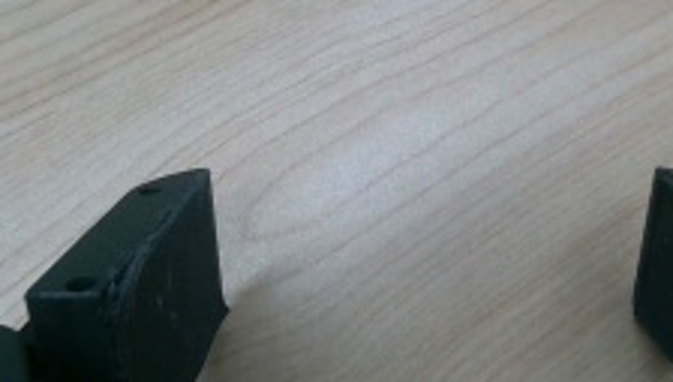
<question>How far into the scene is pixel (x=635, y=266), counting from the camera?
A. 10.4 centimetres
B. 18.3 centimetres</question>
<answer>A</answer>
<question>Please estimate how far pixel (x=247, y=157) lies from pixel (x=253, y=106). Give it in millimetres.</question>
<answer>11 millimetres</answer>
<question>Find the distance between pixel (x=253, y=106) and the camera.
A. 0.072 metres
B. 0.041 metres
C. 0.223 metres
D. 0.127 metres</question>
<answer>D</answer>
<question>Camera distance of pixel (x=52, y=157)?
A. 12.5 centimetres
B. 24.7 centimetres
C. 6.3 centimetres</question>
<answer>A</answer>
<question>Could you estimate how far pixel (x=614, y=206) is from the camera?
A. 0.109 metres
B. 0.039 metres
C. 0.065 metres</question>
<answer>A</answer>
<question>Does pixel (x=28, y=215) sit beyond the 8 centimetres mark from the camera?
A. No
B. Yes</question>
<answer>B</answer>
